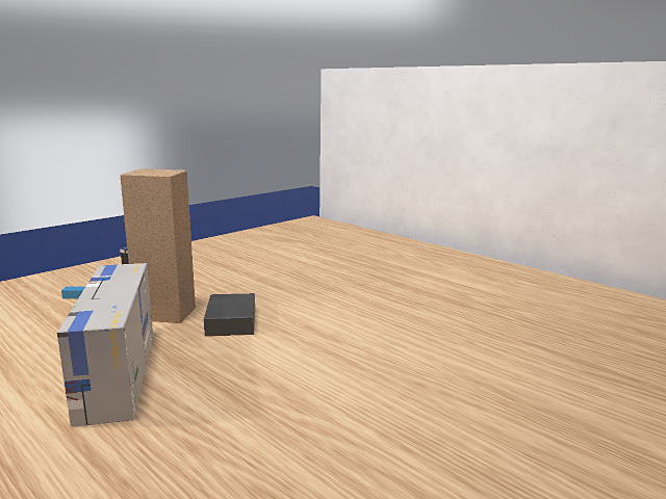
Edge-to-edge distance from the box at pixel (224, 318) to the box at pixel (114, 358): 5.8 cm
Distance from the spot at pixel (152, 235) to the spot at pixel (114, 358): 20.9 cm
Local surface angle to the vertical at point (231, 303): 90 degrees
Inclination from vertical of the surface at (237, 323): 1 degree
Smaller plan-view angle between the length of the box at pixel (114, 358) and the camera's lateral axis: 77 degrees
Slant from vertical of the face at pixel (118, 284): 90 degrees
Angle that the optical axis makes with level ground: 17 degrees
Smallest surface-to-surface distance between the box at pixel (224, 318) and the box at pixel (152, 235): 2.2 cm
